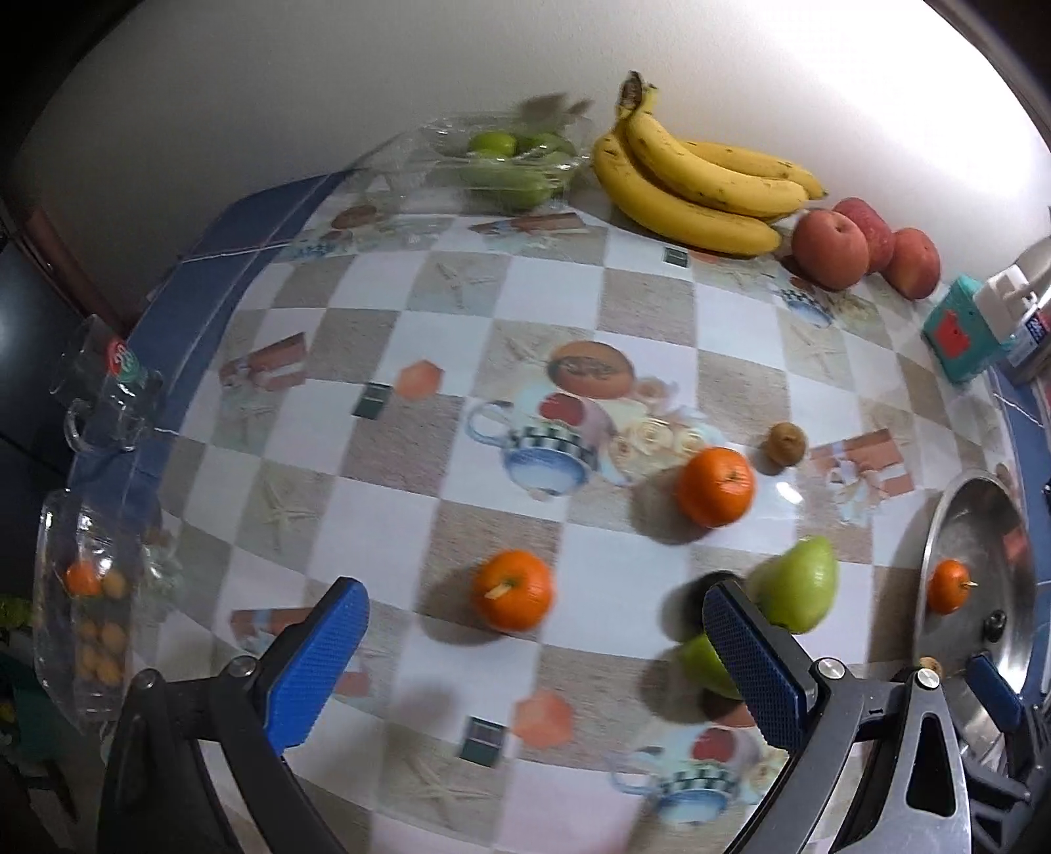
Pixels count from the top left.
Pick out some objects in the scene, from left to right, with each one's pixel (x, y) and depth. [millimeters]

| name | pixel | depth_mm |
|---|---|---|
| clear plastic container | [431, 167] | 267 |
| green pear | [491, 143] | 304 |
| green pear | [515, 187] | 273 |
| green pear | [544, 142] | 286 |
| green pear | [559, 166] | 258 |
| yellow banana | [666, 214] | 257 |
| yellow banana | [688, 175] | 231 |
| green pear | [699, 661] | 152 |
| yellow banana | [743, 160] | 235 |
| green pear | [795, 590] | 150 |
| red peach | [828, 246] | 224 |

